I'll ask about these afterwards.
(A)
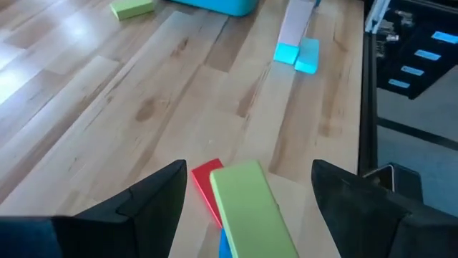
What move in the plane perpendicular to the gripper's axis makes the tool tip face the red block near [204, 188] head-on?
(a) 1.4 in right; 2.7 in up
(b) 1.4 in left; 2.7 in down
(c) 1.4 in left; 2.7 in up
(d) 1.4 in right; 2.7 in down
b
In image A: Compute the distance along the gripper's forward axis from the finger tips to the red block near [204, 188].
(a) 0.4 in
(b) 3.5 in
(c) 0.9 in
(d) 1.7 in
b
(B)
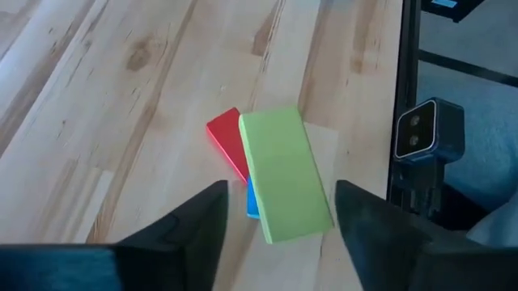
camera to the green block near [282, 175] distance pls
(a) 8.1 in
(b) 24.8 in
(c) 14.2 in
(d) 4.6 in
d
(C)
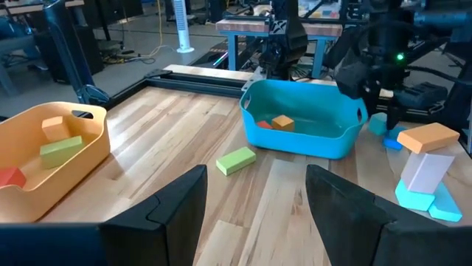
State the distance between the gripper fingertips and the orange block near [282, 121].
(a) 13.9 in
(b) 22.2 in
a
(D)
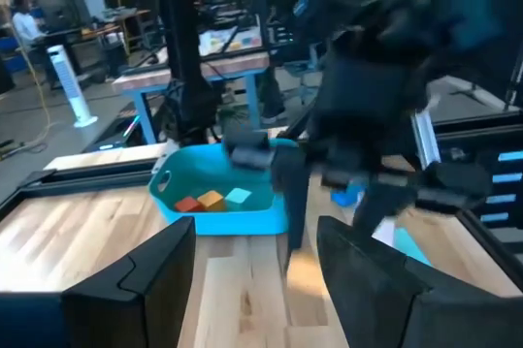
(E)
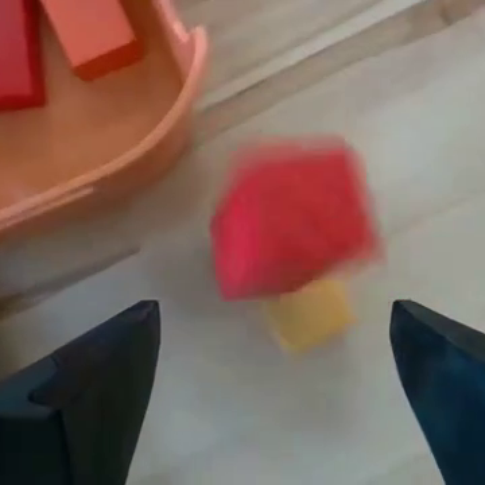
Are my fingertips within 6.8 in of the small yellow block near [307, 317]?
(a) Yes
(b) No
a
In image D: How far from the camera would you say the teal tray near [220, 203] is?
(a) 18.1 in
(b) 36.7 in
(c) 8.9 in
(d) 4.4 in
a
